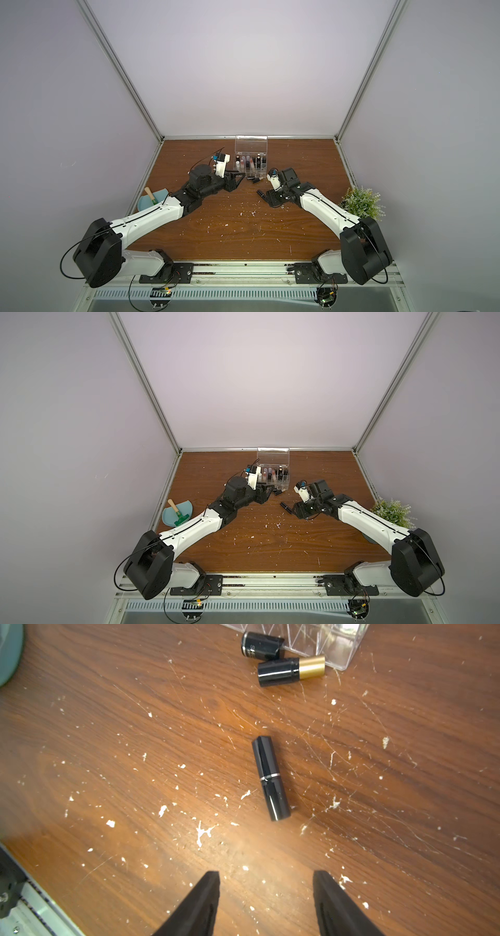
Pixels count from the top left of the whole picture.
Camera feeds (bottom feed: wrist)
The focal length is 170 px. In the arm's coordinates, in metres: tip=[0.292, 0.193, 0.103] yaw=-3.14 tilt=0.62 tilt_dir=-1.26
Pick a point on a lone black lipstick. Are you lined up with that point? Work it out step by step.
Lone black lipstick: at (270, 779)
Where the gripper would land, going straight down: (277, 844)
Error right in the image ≈ -0.004 m
Error up in the image ≈ 0.060 m
Image right, in the arm's axes = (cos(yaw), sin(yaw)) = (cos(-3.14), sin(-3.14)) = (-1.000, -0.002)
Image up, in the arm's axes = (-sin(yaw), cos(yaw)) = (0.002, -1.000)
Move = error right * image right + error up * image up = -0.004 * (-1.000, -0.002) + 0.060 * (0.002, -1.000) = (0.004, -0.060) m
New position = tip + move = (0.292, 0.193) + (0.004, -0.060) = (0.296, 0.133) m
Length of the move = sqrt(0.004^2 + (-0.060)^2) = 0.060 m
Lined up (within 0.02 m)? 0.060 >= 0.02, so no
